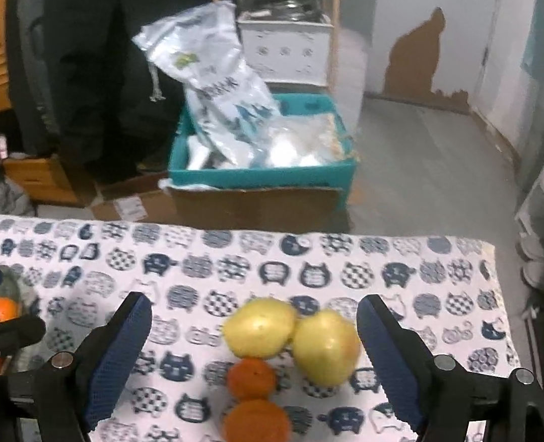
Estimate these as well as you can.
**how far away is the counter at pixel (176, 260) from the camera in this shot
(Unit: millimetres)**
388 millimetres

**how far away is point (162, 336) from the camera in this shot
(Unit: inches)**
12.9 inches

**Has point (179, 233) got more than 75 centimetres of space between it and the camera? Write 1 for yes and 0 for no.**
0

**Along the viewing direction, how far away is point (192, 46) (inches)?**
20.2 inches

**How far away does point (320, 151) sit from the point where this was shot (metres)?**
0.577 metres

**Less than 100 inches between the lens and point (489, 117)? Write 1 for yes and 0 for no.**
1

